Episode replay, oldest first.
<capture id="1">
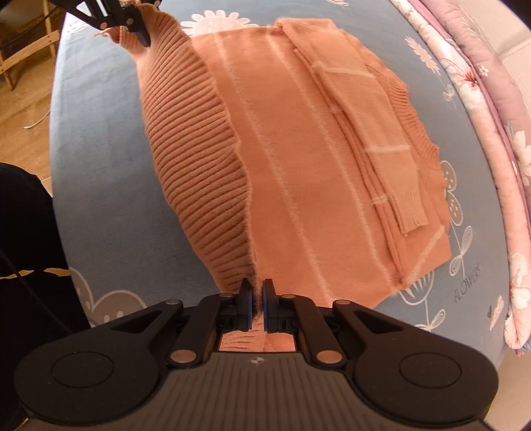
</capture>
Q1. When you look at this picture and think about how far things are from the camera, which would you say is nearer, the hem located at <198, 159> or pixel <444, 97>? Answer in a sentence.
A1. Of the hem located at <198, 159> and pixel <444, 97>, the one in front from the camera's view is the hem located at <198, 159>.

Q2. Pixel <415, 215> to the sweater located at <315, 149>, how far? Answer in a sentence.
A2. From pixel <415, 215> to the sweater located at <315, 149> it is 7 in.

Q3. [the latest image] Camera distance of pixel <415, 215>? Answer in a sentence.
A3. Pixel <415, 215> sits 12 in from the camera.

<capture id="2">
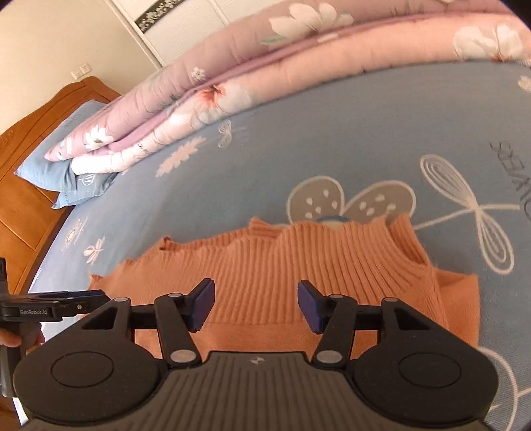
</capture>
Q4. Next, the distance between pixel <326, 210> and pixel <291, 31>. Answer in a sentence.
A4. The direct distance between pixel <326, 210> and pixel <291, 31> works out to 15 in.

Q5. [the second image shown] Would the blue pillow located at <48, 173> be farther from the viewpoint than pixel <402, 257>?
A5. Yep.

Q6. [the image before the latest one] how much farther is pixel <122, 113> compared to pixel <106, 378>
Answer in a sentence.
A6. Along the optical axis, pixel <122, 113> is offset behind pixel <106, 378> by 8 in.

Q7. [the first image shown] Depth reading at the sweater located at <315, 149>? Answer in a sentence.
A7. Seen from the camera, the sweater located at <315, 149> lies at a depth of 12 in.

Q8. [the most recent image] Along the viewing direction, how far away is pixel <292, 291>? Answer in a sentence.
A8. Pixel <292, 291> sits 7 in from the camera.

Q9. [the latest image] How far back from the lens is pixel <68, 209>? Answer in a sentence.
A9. The distance from the camera to pixel <68, 209> comes out to 39 in.

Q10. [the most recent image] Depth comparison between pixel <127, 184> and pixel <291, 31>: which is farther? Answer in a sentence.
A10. Of the pair pixel <127, 184> and pixel <291, 31>, the one farther out is pixel <127, 184>.

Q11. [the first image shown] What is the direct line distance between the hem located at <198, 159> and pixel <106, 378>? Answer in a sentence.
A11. The segment joining the hem located at <198, 159> and pixel <106, 378> has a length of 5 in.

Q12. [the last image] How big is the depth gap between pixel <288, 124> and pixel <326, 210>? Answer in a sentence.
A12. Along the depth axis, pixel <288, 124> lies beyond pixel <326, 210> by 6 in.

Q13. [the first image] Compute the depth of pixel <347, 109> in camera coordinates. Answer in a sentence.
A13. The camera depth at pixel <347, 109> is 12 in.

